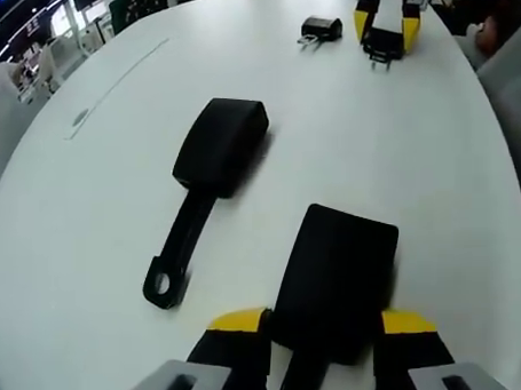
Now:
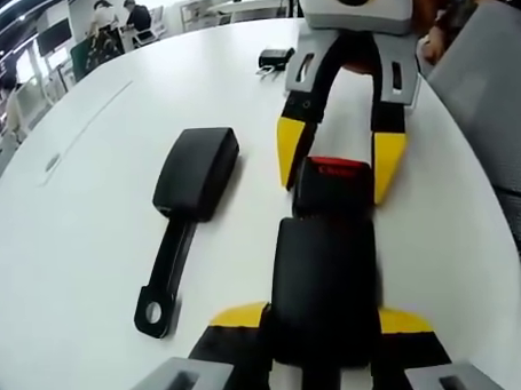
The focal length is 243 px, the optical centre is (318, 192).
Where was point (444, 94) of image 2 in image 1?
[493, 92]
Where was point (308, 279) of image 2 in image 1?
[316, 282]
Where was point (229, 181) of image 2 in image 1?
[254, 156]
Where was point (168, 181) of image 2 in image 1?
[190, 152]
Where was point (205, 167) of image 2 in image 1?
[230, 142]
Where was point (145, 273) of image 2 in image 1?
[159, 243]
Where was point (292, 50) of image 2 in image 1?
[338, 21]
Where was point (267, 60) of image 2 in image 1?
[311, 28]
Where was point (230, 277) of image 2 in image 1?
[242, 258]
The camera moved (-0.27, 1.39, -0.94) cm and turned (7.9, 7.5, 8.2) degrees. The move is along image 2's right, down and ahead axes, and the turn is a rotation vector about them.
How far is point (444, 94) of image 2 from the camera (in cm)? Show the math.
In image 1: (493, 92)
Lens distortion: too large to triangulate
Depth by eye ≈ 30.4 cm
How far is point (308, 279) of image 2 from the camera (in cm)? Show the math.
In image 1: (316, 282)
Lens distortion: small
Corrected for the turn = (316, 282) rotated by (-7.9, -7.5, -8.2) degrees = (299, 325)
Parallax in y = 325 − 279 = 46 px
Pixels from centre = 325 − 192 = 133 px
Depth = (focal length × move down − pixels from centre × move ahead) / parallax = (243 × 1.39 − 133 × (-0.94)) / 46 = (337.77 − (-125.02)) / 46 = 462.79 / 46 = 10.1 cm
